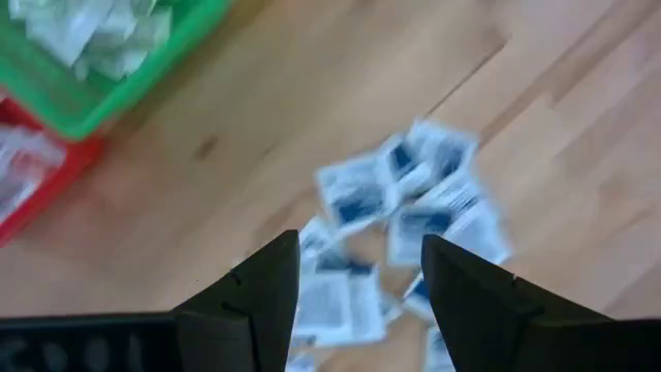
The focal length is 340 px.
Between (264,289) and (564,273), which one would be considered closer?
(264,289)

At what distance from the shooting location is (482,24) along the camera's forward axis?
0.723ft

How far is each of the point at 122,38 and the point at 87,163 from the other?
7.5 centimetres

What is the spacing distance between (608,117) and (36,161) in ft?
1.256

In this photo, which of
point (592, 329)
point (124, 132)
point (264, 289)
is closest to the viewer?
point (592, 329)

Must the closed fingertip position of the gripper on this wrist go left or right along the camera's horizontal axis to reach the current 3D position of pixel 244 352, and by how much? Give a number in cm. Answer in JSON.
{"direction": "left", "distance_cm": 2.6}

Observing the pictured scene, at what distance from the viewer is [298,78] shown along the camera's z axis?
21.5 centimetres

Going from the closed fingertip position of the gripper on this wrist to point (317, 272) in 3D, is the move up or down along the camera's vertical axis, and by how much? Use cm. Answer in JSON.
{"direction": "down", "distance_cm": 3.8}

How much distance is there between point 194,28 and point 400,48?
12.5cm

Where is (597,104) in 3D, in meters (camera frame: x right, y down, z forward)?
(0.191, -0.061, 0.239)

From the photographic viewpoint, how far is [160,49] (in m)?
0.159

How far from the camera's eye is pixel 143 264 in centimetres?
22.6

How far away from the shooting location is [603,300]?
27.2 centimetres

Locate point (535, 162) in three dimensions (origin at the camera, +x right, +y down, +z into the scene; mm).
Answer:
(148, -19, 243)

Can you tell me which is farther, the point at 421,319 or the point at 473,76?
the point at 421,319

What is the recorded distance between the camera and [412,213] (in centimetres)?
23.0

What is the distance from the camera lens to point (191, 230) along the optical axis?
0.226m

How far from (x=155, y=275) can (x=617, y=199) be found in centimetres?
34.7

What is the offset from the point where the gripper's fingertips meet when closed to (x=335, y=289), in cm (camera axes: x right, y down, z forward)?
(-0.9, 4.9, 11.7)

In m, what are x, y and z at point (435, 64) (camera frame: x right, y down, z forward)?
(0.068, -0.083, 0.222)

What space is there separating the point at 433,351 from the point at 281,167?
0.600 feet

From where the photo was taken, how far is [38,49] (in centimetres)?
17.8

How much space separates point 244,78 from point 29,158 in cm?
13.5

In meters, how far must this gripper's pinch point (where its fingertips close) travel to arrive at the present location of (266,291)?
0.047

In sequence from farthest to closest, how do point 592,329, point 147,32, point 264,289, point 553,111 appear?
point 553,111
point 147,32
point 264,289
point 592,329

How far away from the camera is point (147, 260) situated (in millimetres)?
226

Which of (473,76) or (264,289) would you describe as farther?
(473,76)
